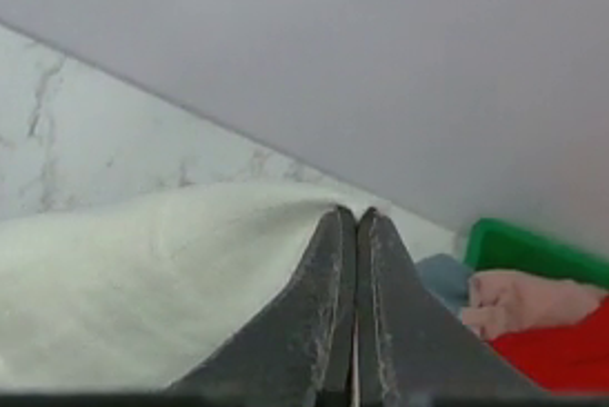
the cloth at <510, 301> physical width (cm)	4.3
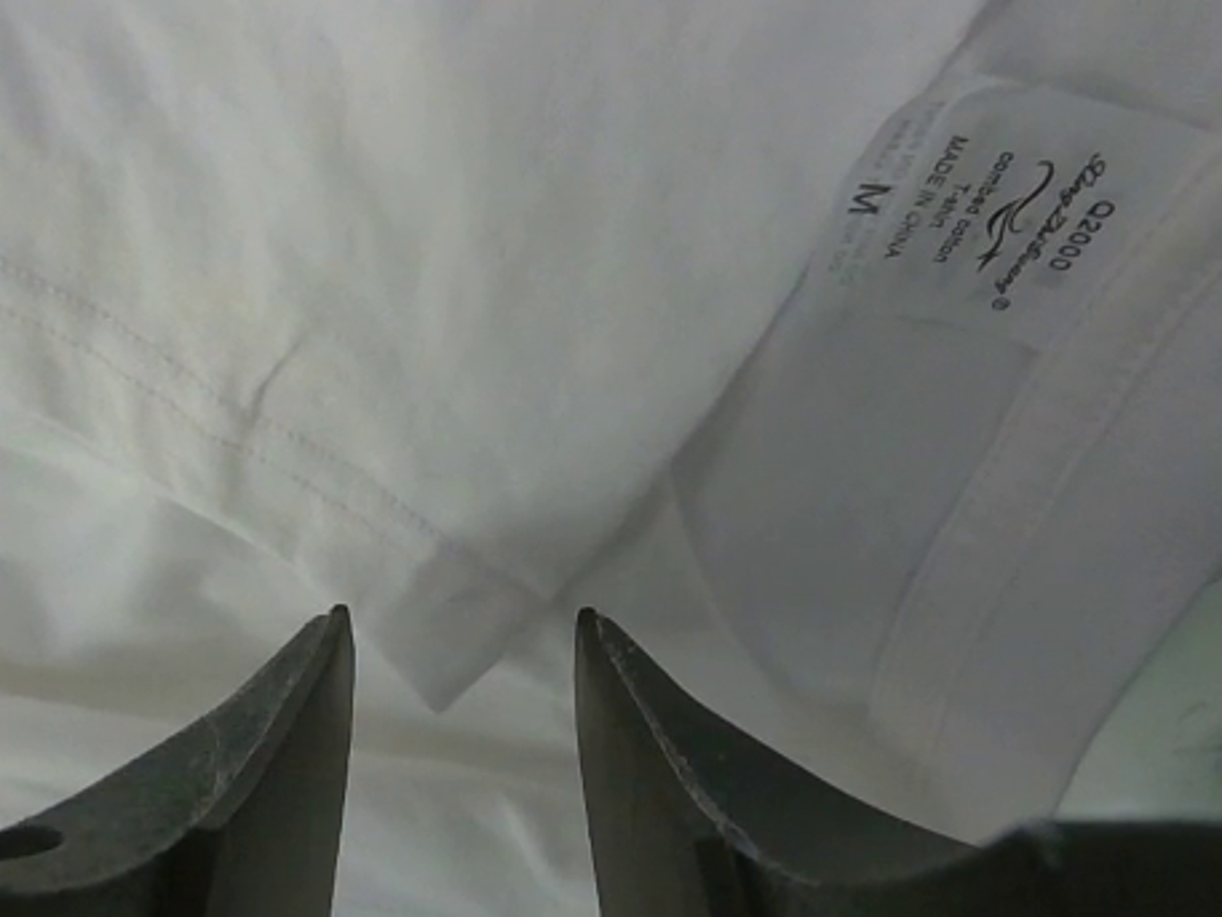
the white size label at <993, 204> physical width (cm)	3.0
